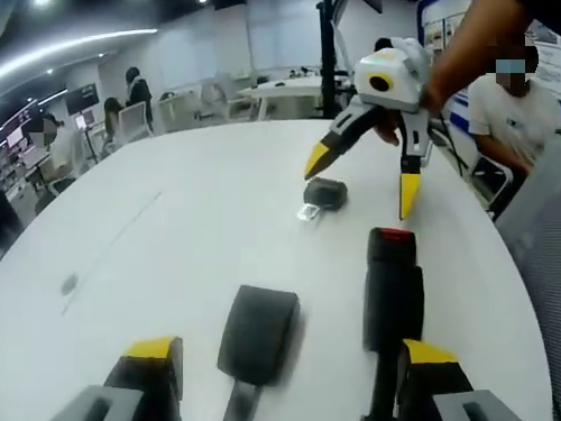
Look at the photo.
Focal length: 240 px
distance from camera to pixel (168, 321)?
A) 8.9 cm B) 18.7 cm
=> B) 18.7 cm
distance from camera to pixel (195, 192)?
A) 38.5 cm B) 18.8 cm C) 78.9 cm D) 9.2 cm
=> A) 38.5 cm
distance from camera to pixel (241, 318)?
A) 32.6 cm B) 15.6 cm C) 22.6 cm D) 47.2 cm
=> B) 15.6 cm
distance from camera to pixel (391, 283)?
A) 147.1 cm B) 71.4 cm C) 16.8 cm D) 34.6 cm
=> C) 16.8 cm
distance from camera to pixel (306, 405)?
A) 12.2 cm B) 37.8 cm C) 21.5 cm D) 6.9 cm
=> A) 12.2 cm
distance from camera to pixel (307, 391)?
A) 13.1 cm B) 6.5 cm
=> A) 13.1 cm
